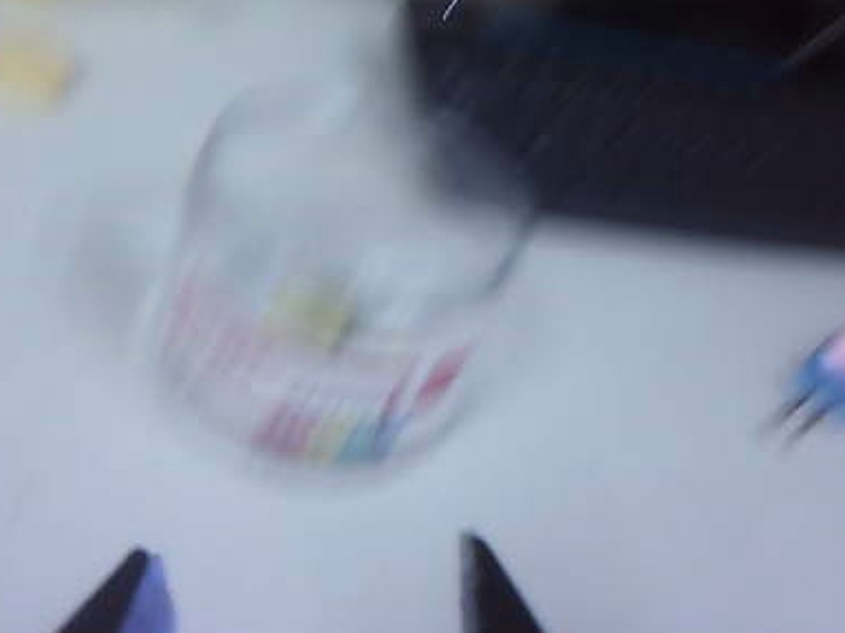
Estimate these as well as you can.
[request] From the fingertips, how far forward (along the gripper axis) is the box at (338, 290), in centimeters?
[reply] 13.7 cm
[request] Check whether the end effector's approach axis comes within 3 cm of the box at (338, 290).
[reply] no
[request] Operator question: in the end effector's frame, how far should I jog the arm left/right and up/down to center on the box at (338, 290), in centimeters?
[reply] left 1.0 cm and down 6.6 cm
